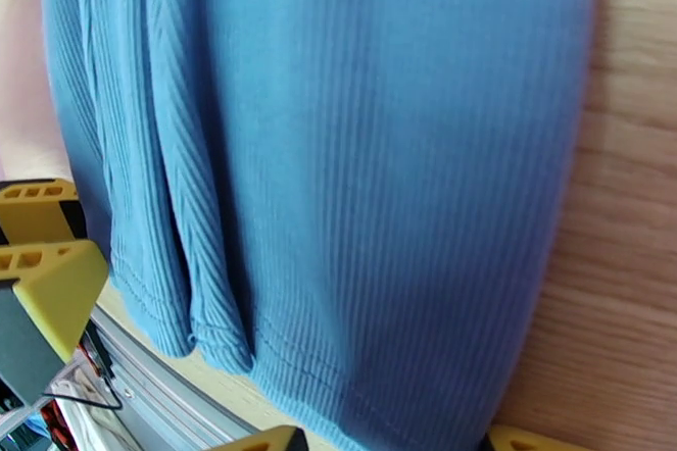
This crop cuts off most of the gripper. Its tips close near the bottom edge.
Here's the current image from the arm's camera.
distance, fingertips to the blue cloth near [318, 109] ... 7.3 centimetres
